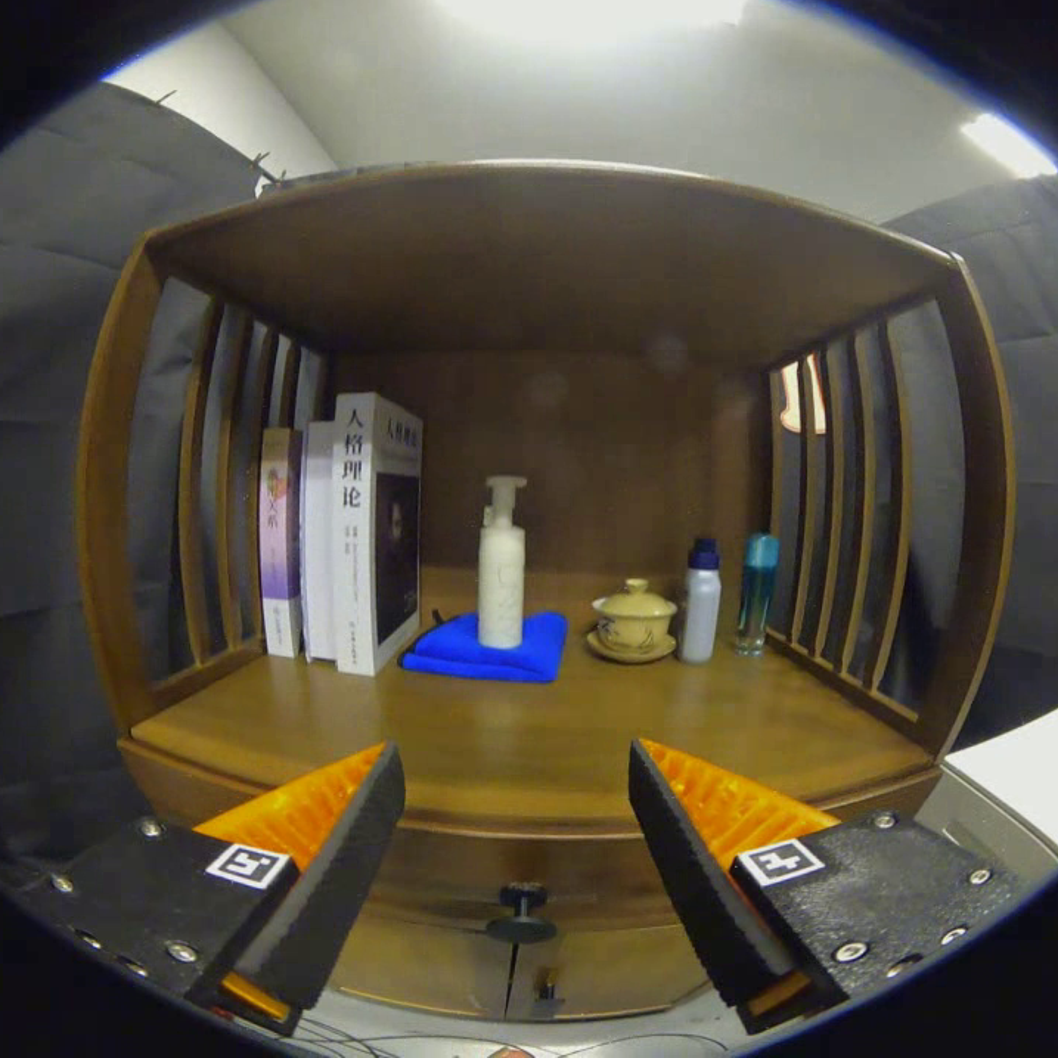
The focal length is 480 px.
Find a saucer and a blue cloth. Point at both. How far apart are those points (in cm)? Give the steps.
Saucer: at (666, 647), depth ≈ 42.9 cm
Blue cloth: at (449, 654), depth ≈ 40.5 cm
Offset across the image ≈ 19.9 cm
Depth offset = 42.9 - 40.5 = 2.4 cm
Straight-line distance = sqrt(offset across the image^2 + depth offset^2) = sqrt(19.9^2 + 2.4^2) = 20.0 cm
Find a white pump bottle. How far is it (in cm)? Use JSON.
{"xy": [502, 539], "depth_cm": 43.0}
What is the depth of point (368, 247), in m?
0.252
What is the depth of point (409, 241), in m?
0.248
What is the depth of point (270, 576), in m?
0.394
